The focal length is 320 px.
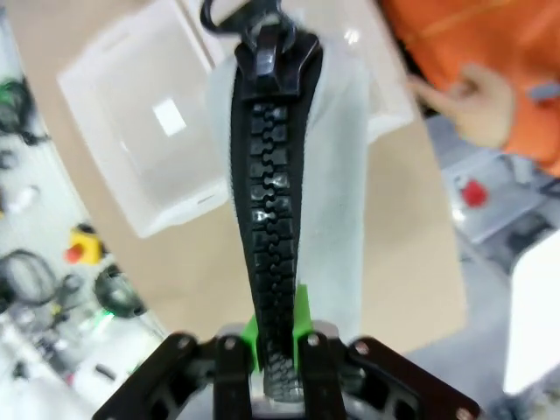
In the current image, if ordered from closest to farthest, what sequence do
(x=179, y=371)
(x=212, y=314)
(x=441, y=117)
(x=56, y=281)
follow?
(x=179, y=371), (x=212, y=314), (x=56, y=281), (x=441, y=117)

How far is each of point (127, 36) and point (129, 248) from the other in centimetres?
36.5

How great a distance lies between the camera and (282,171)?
0.097m

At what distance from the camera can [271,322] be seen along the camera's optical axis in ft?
0.367

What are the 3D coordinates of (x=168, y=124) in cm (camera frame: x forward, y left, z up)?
(45.7, 17.5, 13.8)

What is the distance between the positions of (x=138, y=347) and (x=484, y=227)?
155.9 cm

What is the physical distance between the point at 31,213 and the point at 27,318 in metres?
0.371

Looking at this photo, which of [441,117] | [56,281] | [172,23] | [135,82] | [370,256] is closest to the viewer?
[172,23]

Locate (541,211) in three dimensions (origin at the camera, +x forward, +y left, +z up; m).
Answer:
(1.397, -1.501, 0.016)

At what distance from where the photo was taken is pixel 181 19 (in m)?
0.390

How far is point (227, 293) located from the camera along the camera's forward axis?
56.3cm

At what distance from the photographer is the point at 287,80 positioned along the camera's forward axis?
3.68 inches

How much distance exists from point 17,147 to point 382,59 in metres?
0.835

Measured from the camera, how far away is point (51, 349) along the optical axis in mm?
777

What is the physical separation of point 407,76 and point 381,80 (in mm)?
49

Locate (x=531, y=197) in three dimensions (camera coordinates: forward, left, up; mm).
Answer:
(1261, -1275, 86)

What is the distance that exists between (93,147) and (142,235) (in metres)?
0.151

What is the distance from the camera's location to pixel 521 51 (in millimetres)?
302

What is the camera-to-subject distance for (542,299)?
1.875ft

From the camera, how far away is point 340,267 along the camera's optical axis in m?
0.166

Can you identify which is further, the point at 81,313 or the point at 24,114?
the point at 81,313

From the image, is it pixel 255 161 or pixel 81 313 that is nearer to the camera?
pixel 255 161

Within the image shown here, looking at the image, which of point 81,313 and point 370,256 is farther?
point 81,313
